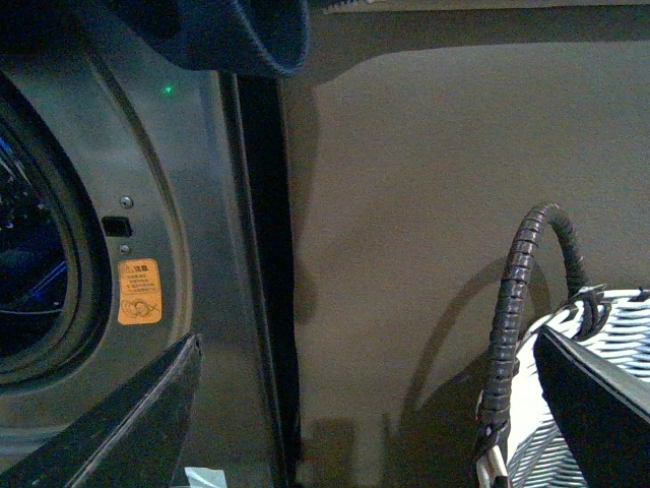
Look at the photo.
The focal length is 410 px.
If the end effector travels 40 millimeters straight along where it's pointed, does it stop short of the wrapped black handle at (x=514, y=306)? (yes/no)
yes
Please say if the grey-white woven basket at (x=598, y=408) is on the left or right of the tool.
right
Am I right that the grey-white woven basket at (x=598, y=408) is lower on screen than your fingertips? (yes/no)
yes
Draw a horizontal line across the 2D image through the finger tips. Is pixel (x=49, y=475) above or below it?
below
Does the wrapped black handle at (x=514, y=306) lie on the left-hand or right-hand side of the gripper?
right
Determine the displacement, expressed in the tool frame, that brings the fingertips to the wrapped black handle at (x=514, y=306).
69 millimeters right, 33 millimeters down, 55 millimeters forward
